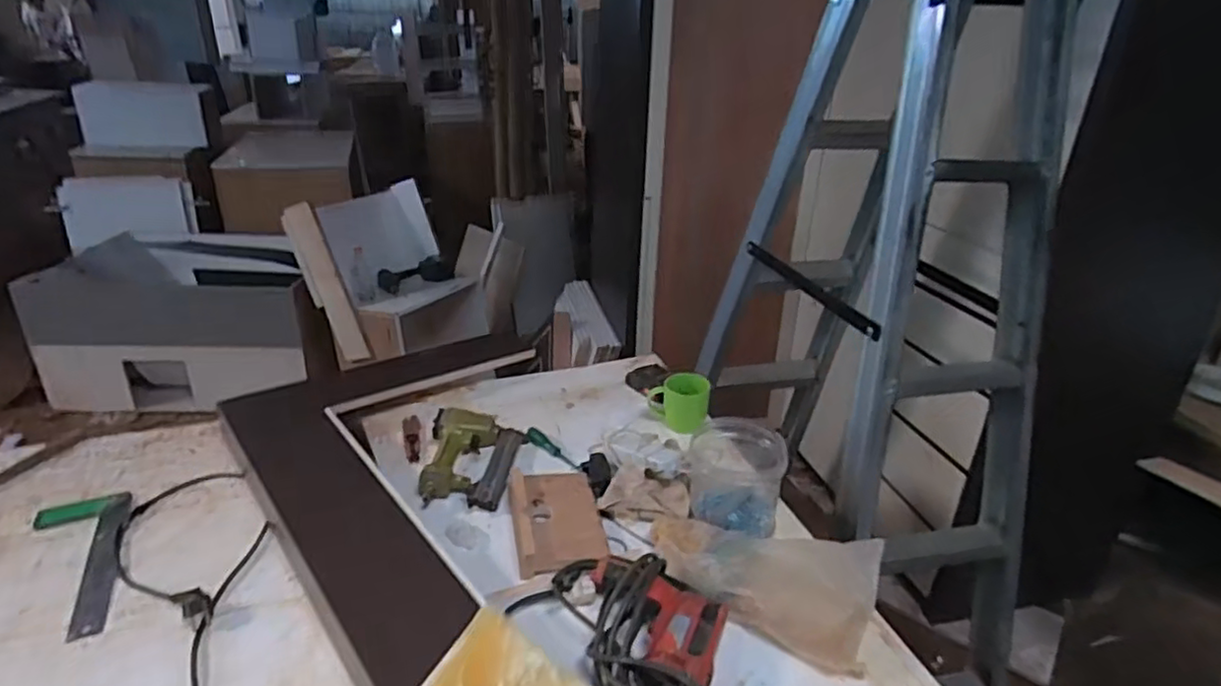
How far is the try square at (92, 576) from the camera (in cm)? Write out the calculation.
Edges: (82, 501), (82, 638)
Real span ≈ 20.0 cm
Apparent span = 638 - 501 = 137 px
Focal length ≈ 660 px
Distance = focal length × real span / apparent span = 660 × 20.0 / 137 = 96.4 cm
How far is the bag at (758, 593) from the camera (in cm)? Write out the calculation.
Edges: (649, 536), (881, 561)
Real span ≈ 31.7 cm
Apparent span = √((881 - 649)² + (561 - 536)²) = 233 px
Distance = focal length × real span / apparent span = 660 × 31.7 / 233 = 89.8 cm
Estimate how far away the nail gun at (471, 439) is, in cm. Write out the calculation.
Edges: (452, 407), (426, 505)
Real span ≈ 17.9 cm
Apparent span = √((452 - 426)² + (505 - 407)²) = 101 px
Distance = focal length × real span / apparent span = 660 × 17.9 / 101 = 117.0 cm
